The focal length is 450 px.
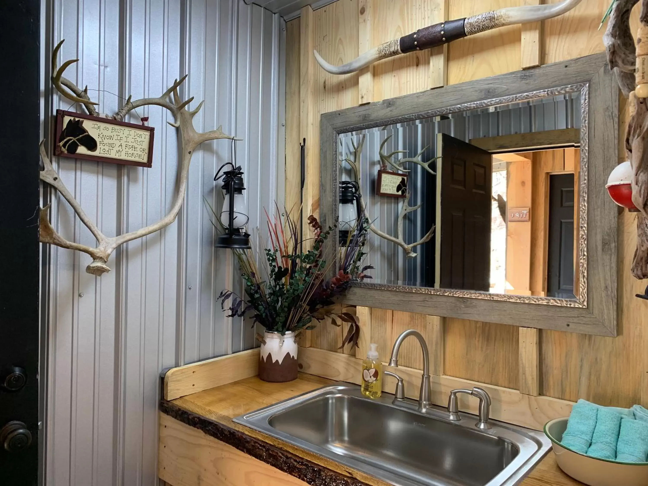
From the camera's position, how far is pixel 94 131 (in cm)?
132

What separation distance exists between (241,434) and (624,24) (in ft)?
4.32

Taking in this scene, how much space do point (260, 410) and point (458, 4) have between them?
1470 mm

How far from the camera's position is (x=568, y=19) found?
1274mm

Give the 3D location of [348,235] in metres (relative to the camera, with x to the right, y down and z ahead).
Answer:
(0.09, -0.03, 1.74)

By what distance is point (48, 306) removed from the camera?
49.8 inches

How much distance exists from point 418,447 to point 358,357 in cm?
38

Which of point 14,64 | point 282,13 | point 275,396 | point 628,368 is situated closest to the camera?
point 14,64

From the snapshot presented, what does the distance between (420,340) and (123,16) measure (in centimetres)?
139

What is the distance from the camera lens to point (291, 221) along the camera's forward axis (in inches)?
75.7

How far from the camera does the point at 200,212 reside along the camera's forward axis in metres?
1.64

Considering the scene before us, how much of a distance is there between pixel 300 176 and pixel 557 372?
46.4 inches

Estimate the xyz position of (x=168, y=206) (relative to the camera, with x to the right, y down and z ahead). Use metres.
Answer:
(-0.53, -0.12, 1.55)

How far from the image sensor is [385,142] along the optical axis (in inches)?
64.9

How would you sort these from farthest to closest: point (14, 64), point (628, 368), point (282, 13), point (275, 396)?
point (282, 13)
point (275, 396)
point (628, 368)
point (14, 64)

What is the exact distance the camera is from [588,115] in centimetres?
122

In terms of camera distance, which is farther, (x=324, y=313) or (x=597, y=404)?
(x=324, y=313)

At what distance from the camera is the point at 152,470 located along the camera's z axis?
4.99ft

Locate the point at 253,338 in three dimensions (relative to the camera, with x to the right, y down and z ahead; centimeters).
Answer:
(-29, 39, 184)

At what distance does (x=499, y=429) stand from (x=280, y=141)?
1.37 m

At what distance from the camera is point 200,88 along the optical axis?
1641 mm

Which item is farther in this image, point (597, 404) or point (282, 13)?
point (282, 13)
